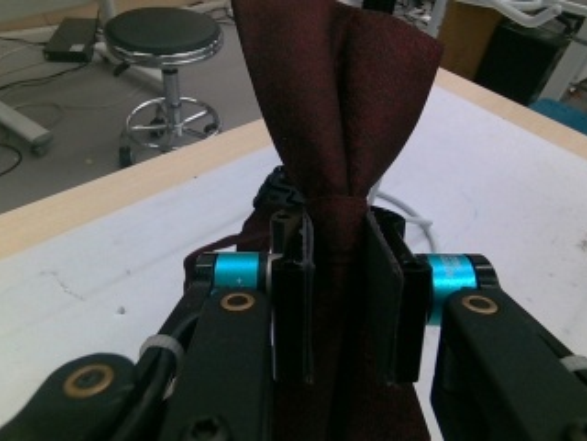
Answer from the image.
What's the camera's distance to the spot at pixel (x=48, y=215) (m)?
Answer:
roughly 0.339 m
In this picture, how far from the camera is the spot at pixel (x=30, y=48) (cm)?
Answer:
roughly 188.3 cm
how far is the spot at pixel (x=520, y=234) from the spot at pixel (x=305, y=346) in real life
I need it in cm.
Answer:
roughly 35.9 cm
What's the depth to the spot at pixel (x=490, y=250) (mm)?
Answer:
roughly 348 mm
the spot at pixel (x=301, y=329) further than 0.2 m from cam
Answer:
no
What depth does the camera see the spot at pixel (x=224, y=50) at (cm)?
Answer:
roughly 214.2 cm
